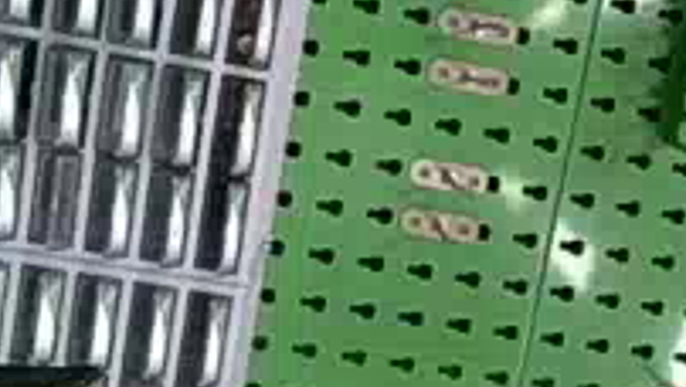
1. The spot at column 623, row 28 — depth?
Roughly 67.9 centimeters.
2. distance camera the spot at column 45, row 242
Approximately 58.2 centimeters.
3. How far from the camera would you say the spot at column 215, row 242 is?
It's 58.0 centimeters away.
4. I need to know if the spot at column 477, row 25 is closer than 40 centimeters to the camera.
No.
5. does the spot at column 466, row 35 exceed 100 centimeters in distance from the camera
No.
